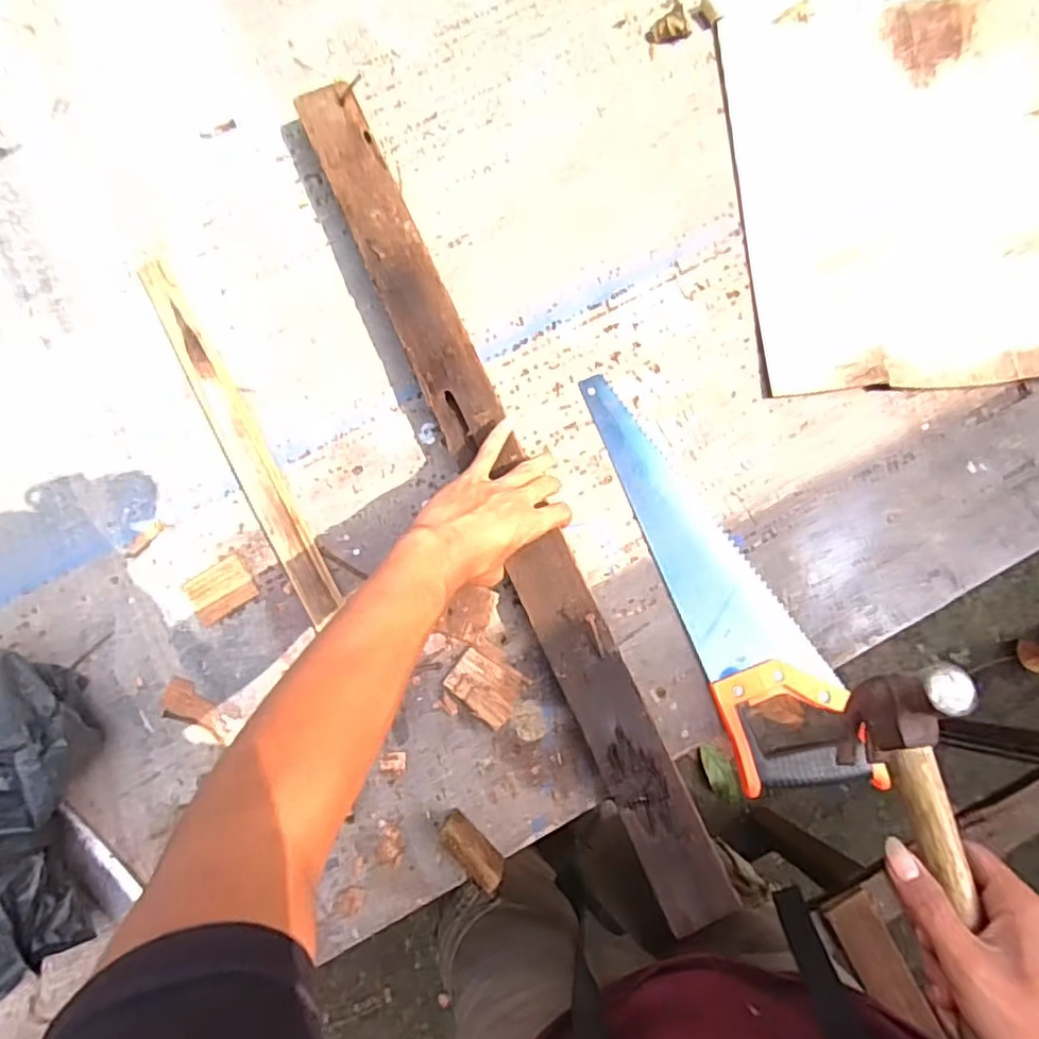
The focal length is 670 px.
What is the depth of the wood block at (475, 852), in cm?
55.3
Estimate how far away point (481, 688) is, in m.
0.603
